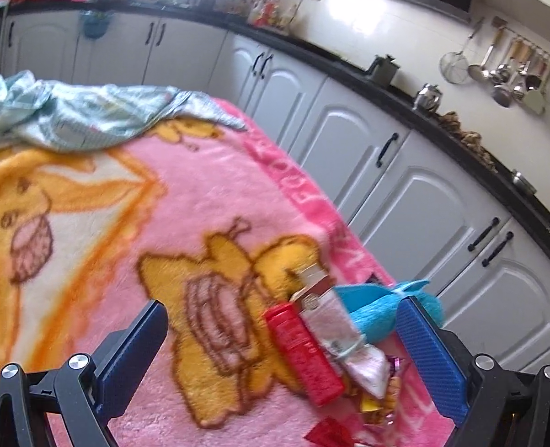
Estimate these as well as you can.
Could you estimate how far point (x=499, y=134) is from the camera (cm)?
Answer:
About 90.5 centimeters from the camera.
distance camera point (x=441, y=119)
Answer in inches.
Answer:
About 38.5 inches.
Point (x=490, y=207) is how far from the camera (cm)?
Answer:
That's 59.4 centimeters.
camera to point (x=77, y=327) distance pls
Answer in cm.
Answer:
Roughly 16.1 centimeters from the viewpoint.
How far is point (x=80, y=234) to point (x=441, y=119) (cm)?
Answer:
I get 124.7 centimeters.
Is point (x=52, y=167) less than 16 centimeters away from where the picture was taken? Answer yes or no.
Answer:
no
